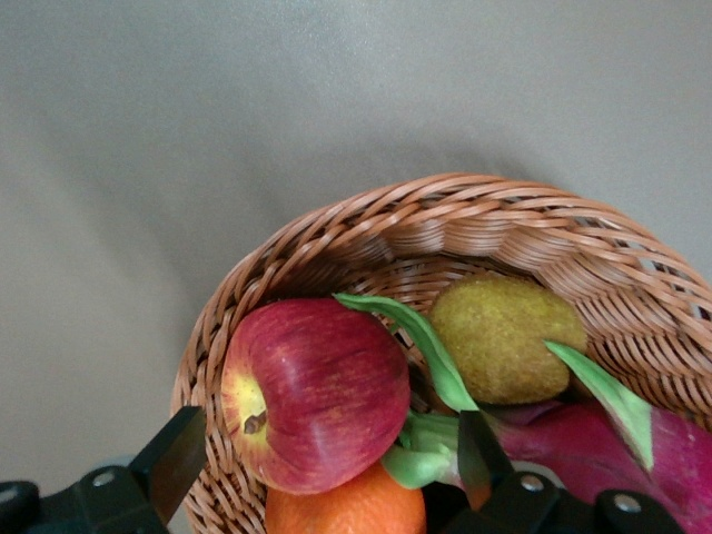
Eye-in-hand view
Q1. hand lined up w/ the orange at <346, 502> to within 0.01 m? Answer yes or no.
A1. No.

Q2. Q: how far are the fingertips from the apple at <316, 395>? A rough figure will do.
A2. It measures 3 cm.

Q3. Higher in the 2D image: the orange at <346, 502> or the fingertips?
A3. In the 2D image, the fingertips appear higher than the orange at <346, 502>.

